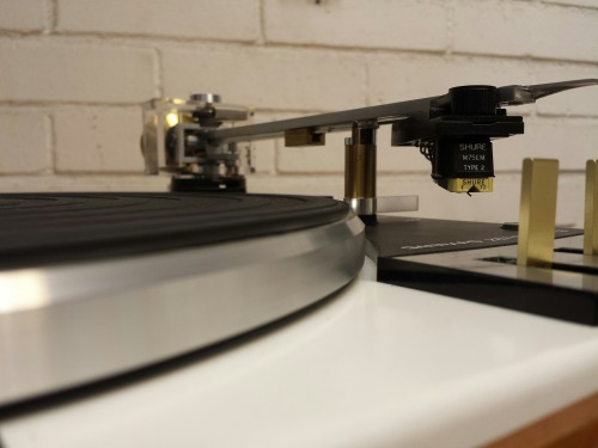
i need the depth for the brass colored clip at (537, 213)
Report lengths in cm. 29.5 centimetres
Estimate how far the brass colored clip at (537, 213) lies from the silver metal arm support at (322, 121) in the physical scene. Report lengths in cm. 11.0 centimetres
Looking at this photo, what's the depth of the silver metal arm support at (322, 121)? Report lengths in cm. 37.5 centimetres
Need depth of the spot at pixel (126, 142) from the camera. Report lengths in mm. 519 millimetres
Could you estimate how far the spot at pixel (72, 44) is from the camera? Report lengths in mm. 503 millimetres
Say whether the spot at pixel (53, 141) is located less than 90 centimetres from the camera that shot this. Yes
